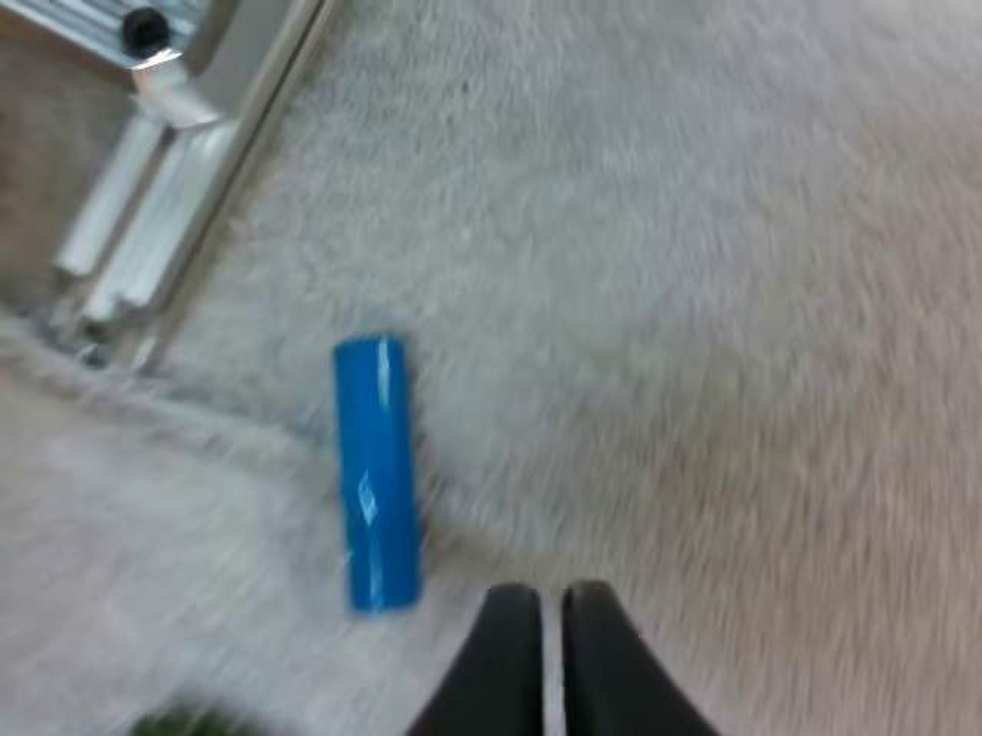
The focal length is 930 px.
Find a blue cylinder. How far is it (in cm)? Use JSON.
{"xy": [370, 364], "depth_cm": 22.7}
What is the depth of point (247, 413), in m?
0.240
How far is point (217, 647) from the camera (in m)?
0.240
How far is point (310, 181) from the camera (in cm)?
24.2
